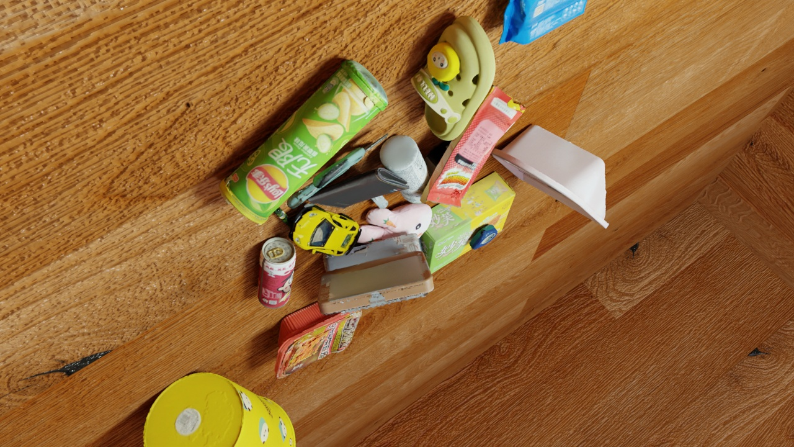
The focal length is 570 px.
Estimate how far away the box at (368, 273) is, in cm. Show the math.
Endpoints: (318, 298), (431, 273)
Actual size ≈ 19.7 cm
Size in the image = √((431 - 318)² + (298 - 273)²) = 116 px
Depth = focal length × actual size / size in the image = 570 × 19.7 / 116 = 96.8 cm
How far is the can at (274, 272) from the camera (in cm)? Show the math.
Endpoints: (279, 237), (273, 308)
Actual size ≈ 11.2 cm
Size in the image = √((279 - 273)² + (308 - 237)²) = 71 px
Depth = focal length × actual size / size in the image = 570 × 11.2 / 71 = 89.9 cm
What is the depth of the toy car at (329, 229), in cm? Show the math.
Endpoints: (292, 222), (355, 243)
Actual size ≈ 10.3 cm
Size in the image = √((355 - 292)² + (243 - 222)²) = 66 px
Depth = focal length × actual size / size in the image = 570 × 10.3 / 66 = 89.0 cm
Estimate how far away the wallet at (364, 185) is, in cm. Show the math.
Endpoints: (310, 203), (399, 176)
Actual size ≈ 13.7 cm
Size in the image = √((399 - 310)² + (203 - 176)²) = 93 px
Depth = focal length × actual size / size in the image = 570 × 13.7 / 93 = 84.0 cm
